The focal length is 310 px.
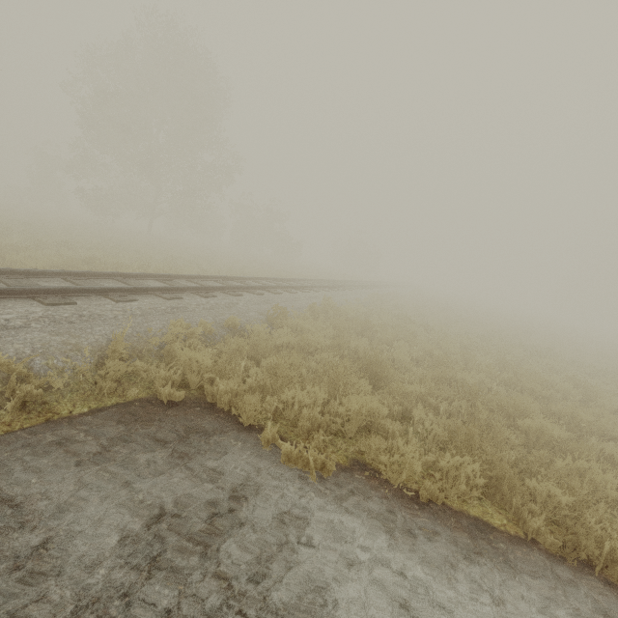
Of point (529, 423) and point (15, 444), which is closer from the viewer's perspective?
point (15, 444)

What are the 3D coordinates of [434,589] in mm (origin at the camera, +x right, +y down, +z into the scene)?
(1163, 2610, 2875)

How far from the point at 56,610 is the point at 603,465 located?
689 cm

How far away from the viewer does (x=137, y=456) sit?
3.55 metres

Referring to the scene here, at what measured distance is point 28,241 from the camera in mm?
12430

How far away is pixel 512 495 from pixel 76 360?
619 centimetres

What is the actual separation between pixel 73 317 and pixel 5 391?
1.99 meters

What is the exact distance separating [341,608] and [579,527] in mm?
2794

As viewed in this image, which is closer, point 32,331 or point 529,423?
point 32,331

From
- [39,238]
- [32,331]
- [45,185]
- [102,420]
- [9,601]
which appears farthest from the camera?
[45,185]

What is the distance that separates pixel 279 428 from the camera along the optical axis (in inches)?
181

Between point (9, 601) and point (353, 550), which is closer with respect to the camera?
point (9, 601)

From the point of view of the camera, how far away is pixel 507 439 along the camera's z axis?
4914 millimetres

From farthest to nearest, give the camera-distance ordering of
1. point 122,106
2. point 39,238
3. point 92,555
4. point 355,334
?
point 122,106 > point 39,238 > point 355,334 > point 92,555

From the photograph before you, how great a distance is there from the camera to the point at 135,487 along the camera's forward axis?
3.17 metres

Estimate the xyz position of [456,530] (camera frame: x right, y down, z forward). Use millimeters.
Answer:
(1664, 2505, 3492)

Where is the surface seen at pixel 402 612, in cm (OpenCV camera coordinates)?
(79, 259, 263)

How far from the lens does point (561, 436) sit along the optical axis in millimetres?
5090

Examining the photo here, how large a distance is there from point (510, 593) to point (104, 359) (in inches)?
227

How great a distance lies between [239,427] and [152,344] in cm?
242

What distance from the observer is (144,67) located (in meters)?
24.1
